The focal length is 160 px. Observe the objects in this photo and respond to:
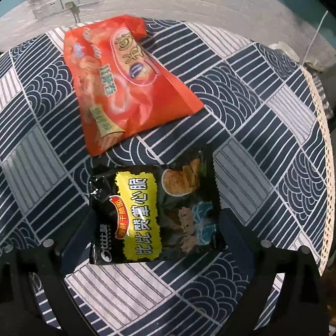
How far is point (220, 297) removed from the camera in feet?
0.376

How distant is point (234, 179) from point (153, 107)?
9.8 centimetres

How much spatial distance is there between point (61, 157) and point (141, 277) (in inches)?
5.29

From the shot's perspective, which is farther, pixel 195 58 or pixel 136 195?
pixel 195 58

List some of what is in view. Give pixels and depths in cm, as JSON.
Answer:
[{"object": "patterned tablecloth", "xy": [255, 85], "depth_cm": 16.1}]

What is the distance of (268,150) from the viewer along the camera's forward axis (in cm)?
15.1

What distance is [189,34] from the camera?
0.487ft

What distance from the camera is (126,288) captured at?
0.359 feet

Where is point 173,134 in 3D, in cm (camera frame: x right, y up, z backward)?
(0.5, 3.1, -14.5)

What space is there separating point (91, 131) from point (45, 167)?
0.063 meters

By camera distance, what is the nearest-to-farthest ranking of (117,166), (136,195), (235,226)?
(235,226), (136,195), (117,166)

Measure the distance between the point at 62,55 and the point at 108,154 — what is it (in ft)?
0.520

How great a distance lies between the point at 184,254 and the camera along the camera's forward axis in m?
0.105

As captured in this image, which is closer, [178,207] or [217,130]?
[178,207]

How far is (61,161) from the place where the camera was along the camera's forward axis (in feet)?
0.421

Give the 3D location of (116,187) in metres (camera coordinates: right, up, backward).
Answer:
(-0.036, -0.013, -0.106)

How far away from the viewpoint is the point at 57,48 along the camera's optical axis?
129 mm

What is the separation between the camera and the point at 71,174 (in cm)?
12.8
